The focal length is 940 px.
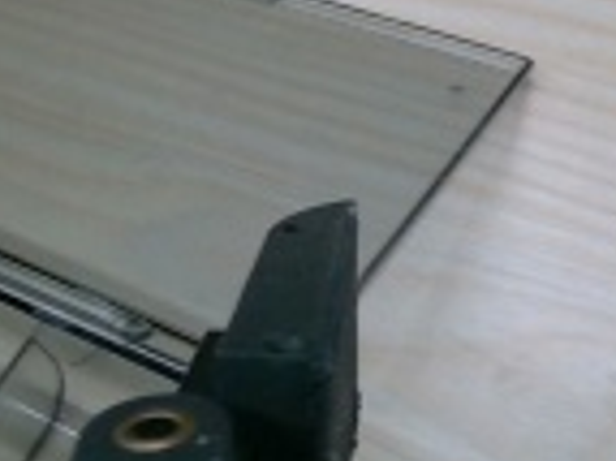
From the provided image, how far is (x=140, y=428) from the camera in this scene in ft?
0.24

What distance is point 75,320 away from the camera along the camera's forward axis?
18.0cm

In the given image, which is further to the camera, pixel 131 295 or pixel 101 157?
pixel 101 157

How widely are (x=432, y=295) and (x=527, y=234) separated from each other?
28 millimetres

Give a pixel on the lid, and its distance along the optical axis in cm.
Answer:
[88,114], 27.0 cm

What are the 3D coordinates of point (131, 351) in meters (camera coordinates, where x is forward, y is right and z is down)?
(0.174, -0.031, 0.022)

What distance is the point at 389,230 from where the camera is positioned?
229 millimetres

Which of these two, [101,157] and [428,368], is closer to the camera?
[428,368]

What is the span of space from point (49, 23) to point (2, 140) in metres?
0.04

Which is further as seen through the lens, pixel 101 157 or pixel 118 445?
pixel 101 157

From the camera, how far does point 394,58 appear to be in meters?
0.26

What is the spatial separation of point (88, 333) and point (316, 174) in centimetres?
8.4

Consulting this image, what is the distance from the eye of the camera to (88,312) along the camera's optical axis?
180 millimetres

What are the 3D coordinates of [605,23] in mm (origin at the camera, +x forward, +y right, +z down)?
(251, 82, -57)

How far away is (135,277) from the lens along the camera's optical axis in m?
0.24

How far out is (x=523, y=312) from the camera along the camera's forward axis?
0.21 metres

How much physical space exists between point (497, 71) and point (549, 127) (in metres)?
0.02

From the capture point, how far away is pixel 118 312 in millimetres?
179
